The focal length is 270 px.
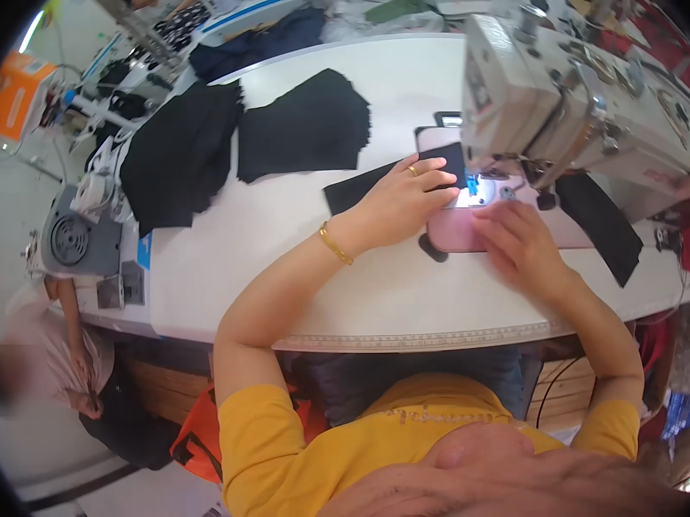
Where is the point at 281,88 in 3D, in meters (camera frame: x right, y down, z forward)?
(-0.116, -0.307, 0.395)

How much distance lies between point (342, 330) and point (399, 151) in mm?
249

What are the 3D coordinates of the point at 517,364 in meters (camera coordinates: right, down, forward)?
(0.345, 0.210, 0.418)

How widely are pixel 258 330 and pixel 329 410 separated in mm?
325

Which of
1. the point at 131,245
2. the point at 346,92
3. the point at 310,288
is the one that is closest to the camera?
the point at 310,288

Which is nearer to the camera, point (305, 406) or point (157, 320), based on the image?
point (157, 320)

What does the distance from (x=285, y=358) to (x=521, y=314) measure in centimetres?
58.4

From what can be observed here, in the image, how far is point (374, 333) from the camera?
0.315m

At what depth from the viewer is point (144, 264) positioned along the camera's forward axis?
0.432 m

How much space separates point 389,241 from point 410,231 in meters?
0.024

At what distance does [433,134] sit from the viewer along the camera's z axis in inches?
12.93

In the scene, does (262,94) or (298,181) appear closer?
(298,181)

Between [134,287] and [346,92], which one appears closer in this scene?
[346,92]

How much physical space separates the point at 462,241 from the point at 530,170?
146 mm

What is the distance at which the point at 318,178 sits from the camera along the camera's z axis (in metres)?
0.358

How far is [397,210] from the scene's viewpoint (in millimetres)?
264

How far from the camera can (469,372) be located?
397 mm

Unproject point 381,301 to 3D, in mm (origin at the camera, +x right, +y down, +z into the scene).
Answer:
(44, 52, 318)

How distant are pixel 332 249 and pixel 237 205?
0.662ft

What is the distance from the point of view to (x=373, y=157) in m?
0.342

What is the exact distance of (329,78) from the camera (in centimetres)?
37.5

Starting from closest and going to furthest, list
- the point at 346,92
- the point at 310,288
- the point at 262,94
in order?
the point at 310,288 < the point at 346,92 < the point at 262,94

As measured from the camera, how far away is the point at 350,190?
1.127ft
